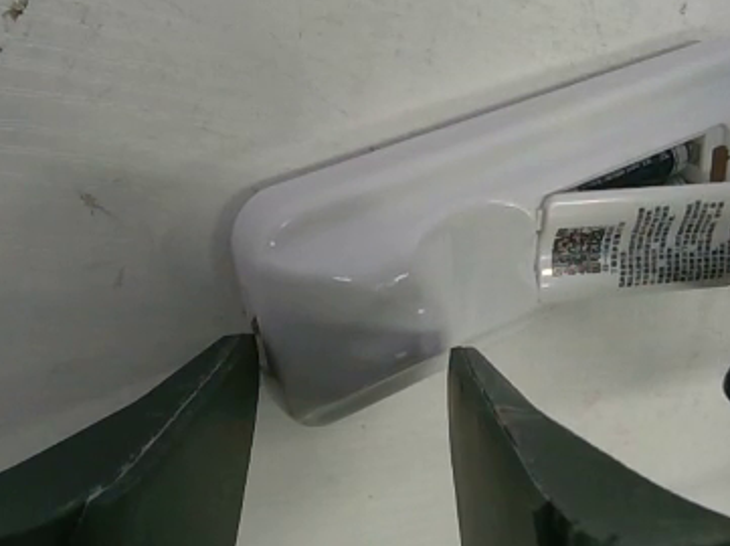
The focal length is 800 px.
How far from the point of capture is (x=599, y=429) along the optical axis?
23.5 centimetres

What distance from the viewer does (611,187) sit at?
16.5cm

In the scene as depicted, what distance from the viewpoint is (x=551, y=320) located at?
20.4 centimetres

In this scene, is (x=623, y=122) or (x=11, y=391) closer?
(x=11, y=391)

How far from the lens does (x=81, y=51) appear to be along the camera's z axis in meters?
0.12

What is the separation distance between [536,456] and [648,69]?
4.50 inches

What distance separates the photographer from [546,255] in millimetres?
157

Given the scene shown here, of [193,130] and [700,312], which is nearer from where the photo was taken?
[193,130]

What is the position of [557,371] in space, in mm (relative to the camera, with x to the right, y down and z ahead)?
(52, 26, 212)

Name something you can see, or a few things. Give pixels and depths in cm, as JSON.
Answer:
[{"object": "remote control", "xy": [401, 209], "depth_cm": 14.1}, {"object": "battery lid", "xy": [664, 243], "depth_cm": 16.2}]

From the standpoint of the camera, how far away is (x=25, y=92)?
12.0cm

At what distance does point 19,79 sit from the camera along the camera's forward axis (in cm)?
11.9

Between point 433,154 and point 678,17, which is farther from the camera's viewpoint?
point 678,17

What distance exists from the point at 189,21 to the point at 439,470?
12.8 cm

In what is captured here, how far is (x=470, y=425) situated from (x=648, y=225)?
0.07 m

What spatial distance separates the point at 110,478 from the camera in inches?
3.30

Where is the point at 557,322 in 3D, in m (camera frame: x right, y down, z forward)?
(0.050, 0.013, 0.205)

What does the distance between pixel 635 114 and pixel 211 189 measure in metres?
0.09
